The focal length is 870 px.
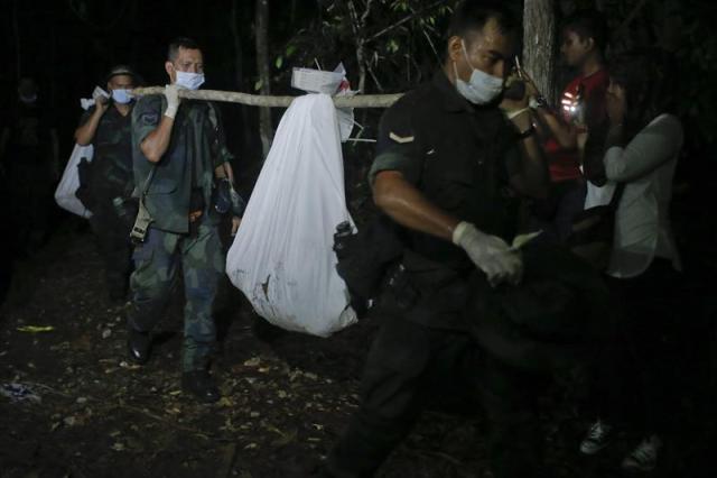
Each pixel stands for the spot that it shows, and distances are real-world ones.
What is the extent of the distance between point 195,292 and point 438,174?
2244 millimetres

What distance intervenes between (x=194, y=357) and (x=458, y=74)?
2.50 metres

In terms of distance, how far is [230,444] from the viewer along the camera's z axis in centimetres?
413

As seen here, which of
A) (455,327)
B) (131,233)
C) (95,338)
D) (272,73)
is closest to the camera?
(455,327)

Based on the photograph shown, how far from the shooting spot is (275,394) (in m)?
4.76

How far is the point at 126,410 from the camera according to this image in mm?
4547

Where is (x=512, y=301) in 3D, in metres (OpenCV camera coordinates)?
(0.47, 0.19, 2.66)

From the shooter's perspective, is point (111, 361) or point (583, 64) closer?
point (583, 64)

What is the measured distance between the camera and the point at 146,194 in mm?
4707

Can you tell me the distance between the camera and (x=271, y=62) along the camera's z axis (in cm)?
951

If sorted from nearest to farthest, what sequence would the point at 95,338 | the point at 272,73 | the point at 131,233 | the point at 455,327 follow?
the point at 455,327 < the point at 131,233 < the point at 95,338 < the point at 272,73

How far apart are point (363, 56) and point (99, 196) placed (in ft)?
7.65

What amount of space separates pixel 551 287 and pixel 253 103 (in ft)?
8.22

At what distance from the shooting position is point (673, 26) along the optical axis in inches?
230

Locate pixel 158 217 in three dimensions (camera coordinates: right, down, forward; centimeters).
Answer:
(-107, -12, 468)

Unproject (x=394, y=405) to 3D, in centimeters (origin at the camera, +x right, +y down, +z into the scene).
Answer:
(12, 56, 292)

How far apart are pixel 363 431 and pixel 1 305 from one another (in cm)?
442

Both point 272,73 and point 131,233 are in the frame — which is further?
point 272,73

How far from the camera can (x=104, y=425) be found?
4352 mm

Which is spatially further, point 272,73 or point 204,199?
point 272,73

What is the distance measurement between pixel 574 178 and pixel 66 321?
3771 millimetres

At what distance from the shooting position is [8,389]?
4.84 meters

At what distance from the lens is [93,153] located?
268 inches
